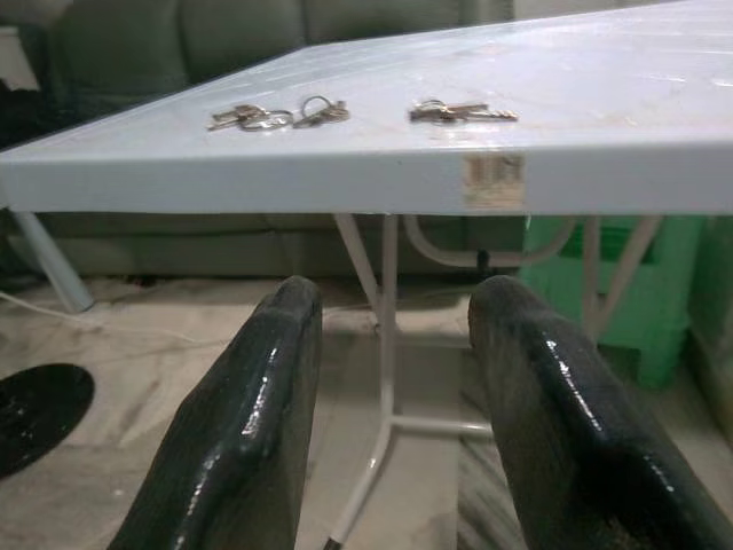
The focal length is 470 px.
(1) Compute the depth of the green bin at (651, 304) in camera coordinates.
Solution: 35.4 inches.
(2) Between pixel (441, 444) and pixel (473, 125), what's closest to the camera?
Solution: Pixel (473, 125).
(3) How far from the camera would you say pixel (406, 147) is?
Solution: 10.8 inches.
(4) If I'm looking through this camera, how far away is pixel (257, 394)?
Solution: 2.4 inches.
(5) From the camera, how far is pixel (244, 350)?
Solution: 2.7 inches.
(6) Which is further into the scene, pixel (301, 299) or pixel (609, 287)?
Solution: Pixel (609, 287).
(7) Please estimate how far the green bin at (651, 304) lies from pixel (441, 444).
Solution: 19.4 inches.
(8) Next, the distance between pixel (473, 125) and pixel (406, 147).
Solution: 2.1 inches.
